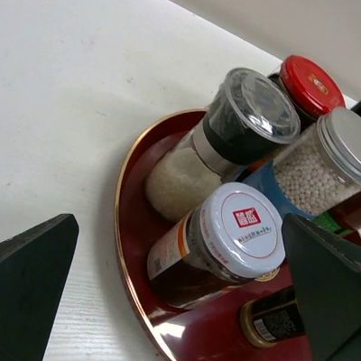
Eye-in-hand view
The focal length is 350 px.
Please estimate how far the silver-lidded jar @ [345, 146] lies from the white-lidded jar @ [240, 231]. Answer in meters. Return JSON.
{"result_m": 0.086}
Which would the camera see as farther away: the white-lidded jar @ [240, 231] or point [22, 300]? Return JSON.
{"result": "white-lidded jar @ [240, 231]"}
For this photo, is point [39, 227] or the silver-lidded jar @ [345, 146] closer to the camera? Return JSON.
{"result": "point [39, 227]"}
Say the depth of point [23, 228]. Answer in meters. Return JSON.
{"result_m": 0.247}
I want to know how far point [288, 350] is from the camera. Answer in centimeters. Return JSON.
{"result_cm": 30.1}
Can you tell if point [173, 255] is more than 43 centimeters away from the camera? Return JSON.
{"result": false}
